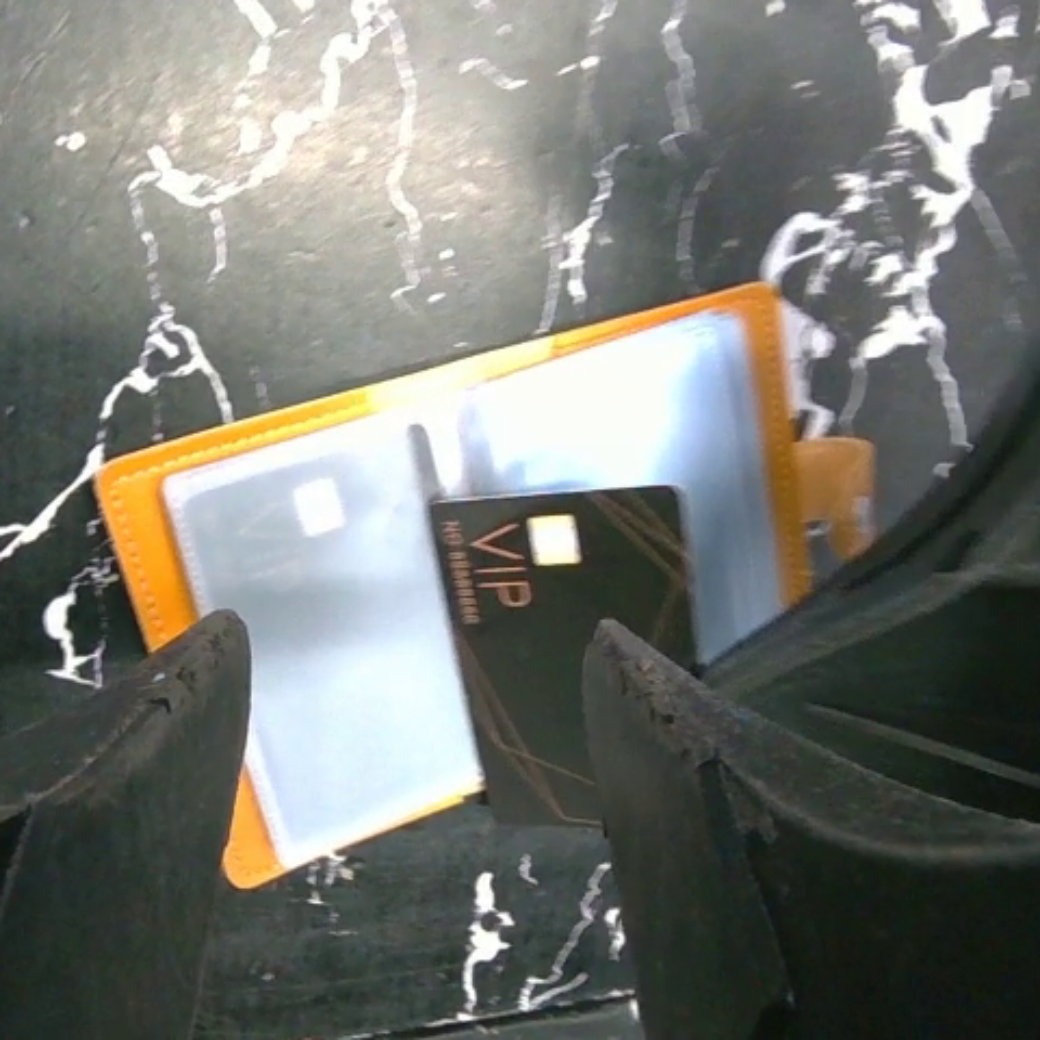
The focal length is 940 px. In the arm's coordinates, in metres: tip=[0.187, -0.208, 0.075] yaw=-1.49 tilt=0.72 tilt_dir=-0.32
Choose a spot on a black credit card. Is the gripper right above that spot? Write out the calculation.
Black credit card: at (562, 562)
Where the gripper would land: (326, 553)
Offset right in the image ~ 0.045 m
Offset up in the image ~ 0.000 m
Image right, in the arm's axes = (cos(yaw), sin(yaw)) = (cos(-1.49), sin(-1.49)) = (0.081, -0.997)
Image up, in the arm's axes = (-sin(yaw), cos(yaw)) = (0.997, 0.081)
Move = offset right * image right + offset up * image up = 0.045 * (0.081, -0.997) + 0.000 * (0.997, 0.081) = (0.004, -0.045) m
Goal = tip + move = (0.187, -0.208) + (0.004, -0.045) = (0.191, -0.253) m
Distance to move = sqrt(0.004**2 + (-0.045)**2) = 0.045 m
Lined up (within 0.02 m)? 0.045 >= 0.02, so no
